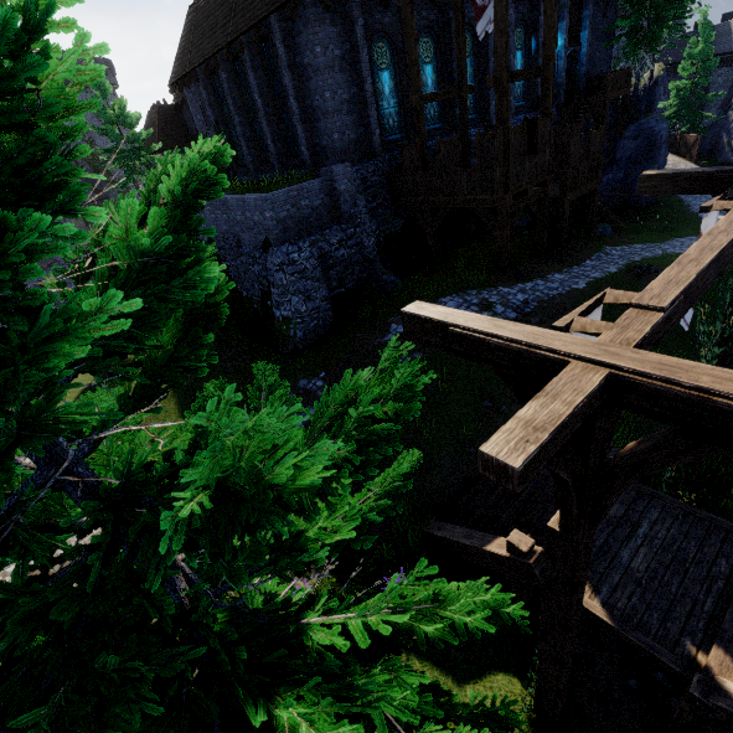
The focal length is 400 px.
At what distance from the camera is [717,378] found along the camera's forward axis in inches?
88.3

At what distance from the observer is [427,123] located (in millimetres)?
20868

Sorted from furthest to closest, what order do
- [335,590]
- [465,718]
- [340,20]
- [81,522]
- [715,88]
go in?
[715,88] → [340,20] → [335,590] → [465,718] → [81,522]

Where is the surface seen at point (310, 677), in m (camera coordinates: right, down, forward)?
(-0.37, 2.06, 2.56)

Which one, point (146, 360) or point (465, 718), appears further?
point (465, 718)

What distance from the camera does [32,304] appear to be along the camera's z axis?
1.30 m

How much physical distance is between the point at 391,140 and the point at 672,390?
20327 millimetres

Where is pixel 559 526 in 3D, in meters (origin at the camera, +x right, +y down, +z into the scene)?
(1.78, 1.48, 3.60)

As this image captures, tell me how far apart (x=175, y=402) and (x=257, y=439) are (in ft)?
57.9

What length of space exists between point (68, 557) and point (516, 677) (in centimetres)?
741

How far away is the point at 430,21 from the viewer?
19.2 metres

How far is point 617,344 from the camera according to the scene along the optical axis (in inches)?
110

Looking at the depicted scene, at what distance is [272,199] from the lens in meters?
15.7

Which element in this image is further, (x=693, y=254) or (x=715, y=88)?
(x=715, y=88)

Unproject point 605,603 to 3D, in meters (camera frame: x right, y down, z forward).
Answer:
(3.79, 3.77, 6.17)

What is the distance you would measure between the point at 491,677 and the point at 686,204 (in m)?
36.0

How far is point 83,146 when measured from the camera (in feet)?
6.18

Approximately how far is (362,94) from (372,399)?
1914cm

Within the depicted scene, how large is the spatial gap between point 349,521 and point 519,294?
12890 millimetres

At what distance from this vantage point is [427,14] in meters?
19.0

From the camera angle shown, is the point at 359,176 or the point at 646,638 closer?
the point at 646,638

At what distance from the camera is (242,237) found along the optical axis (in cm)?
1858

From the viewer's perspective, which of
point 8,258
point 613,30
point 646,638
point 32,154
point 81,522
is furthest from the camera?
point 613,30
